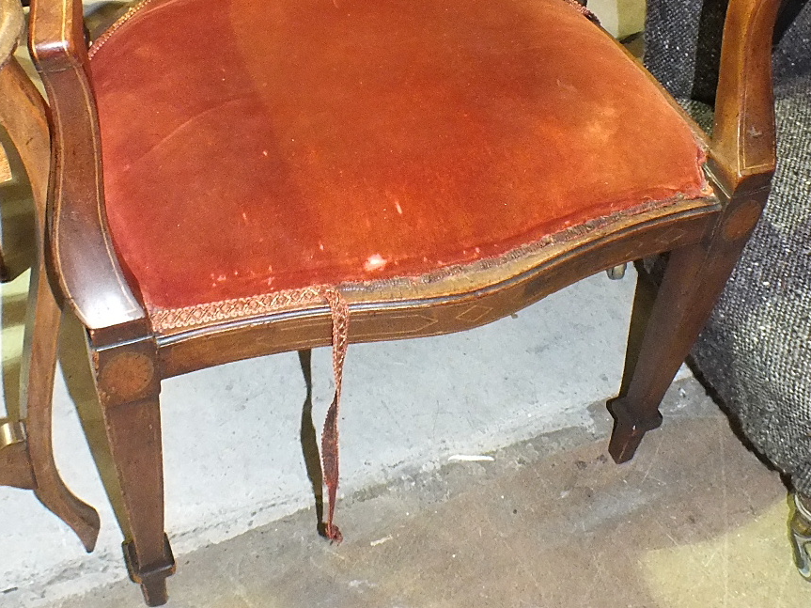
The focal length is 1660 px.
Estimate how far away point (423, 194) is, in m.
1.332
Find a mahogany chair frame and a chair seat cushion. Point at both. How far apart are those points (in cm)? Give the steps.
Mahogany chair frame: at (440, 304), depth ≈ 132.1 cm
Chair seat cushion: at (366, 124), depth ≈ 137.0 cm
Difference in the image plane ≈ 15.5 cm
Depth difference = 137.0 − 132.1 = 4.9 cm
Distance = √(difference in the image plane² + depth difference²) = √(15.5² + 4.9²) = 16.3 cm
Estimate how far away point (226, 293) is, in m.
1.278
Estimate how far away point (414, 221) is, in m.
1.322
